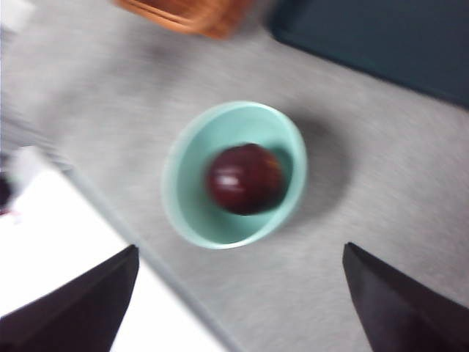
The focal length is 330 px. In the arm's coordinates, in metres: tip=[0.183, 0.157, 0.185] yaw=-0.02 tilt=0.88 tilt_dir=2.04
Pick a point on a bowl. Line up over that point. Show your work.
Bowl: at (183, 198)
Going straight down, the gripper lands at: (341, 281)
Error right in the image ~ -0.112 m
Error up in the image ~ 0.067 m
Image right, in the arm's axes = (cos(yaw), sin(yaw)) = (cos(-0.02), sin(-0.02)) = (1.000, -0.020)
Image up, in the arm's axes = (-sin(yaw), cos(yaw)) = (0.020, 1.000)
Move = error right * image right + error up * image up = -0.112 * (1.000, -0.020) + 0.067 * (0.020, 1.000) = (-0.111, 0.069) m
New position = tip + move = (0.183, 0.157) + (-0.111, 0.069) = (0.072, 0.226) m
Length of the move = sqrt((-0.111)**2 + 0.069**2) = 0.131 m
Lined up before the move (within 0.02 m)? 0.131 >= 0.02, so no
